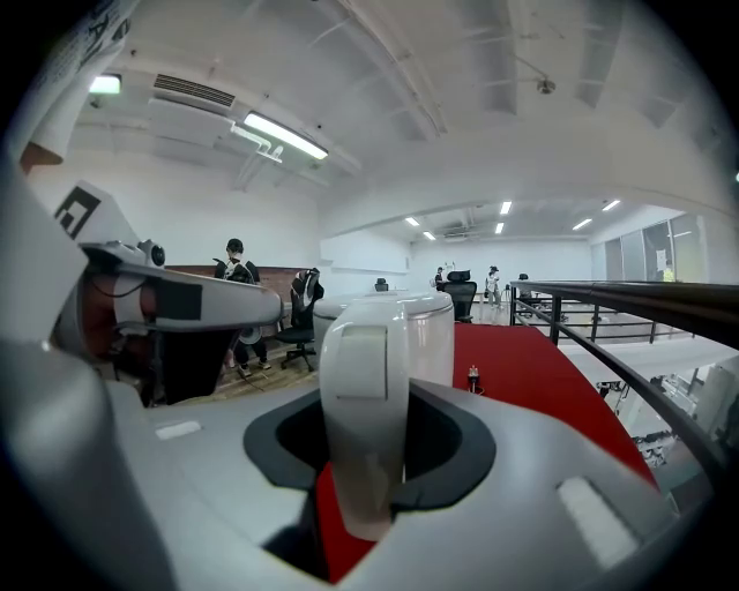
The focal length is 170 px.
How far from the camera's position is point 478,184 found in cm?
179.9

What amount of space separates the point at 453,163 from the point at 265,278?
3426 mm

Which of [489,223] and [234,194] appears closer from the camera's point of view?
[234,194]

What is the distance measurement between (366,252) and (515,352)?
4.406 m

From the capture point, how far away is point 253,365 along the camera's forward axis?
1984 millimetres

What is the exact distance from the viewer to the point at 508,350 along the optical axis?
532mm

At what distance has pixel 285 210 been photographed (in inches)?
112.52

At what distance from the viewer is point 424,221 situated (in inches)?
189.60

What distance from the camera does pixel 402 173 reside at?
2348 millimetres

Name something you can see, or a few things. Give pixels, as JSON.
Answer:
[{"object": "kettle", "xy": [397, 328]}]

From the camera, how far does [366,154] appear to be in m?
2.411

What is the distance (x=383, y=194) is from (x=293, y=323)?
2.378m

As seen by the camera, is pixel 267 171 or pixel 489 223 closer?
pixel 267 171

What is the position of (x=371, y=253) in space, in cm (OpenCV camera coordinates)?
(-4.0, -115.3, 480.6)

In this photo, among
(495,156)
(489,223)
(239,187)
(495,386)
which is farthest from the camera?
(489,223)

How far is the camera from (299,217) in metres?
3.096

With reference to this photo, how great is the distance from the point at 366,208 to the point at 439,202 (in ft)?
4.027

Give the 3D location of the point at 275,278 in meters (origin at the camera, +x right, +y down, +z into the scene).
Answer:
(-1.747, -0.279, 2.879)
